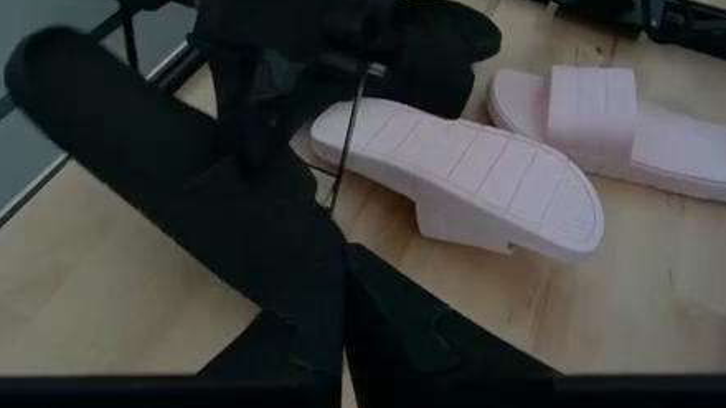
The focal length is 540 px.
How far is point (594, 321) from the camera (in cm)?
41.0
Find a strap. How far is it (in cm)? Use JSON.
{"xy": [591, 124], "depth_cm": 47.5}
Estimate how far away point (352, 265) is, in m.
0.092
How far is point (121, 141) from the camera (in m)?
0.296
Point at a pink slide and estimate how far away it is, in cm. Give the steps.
Pixel: (495, 187)
Opposite edges: (350, 154), (603, 219)
Apparent size = sqrt((603 - 350)^2 + (219 - 154)^2) = 261 px
Physical size ≈ 19.7 cm
Depth = focal length * physical size / apparent size = 540 * 19.7 / 261 = 40.8 cm
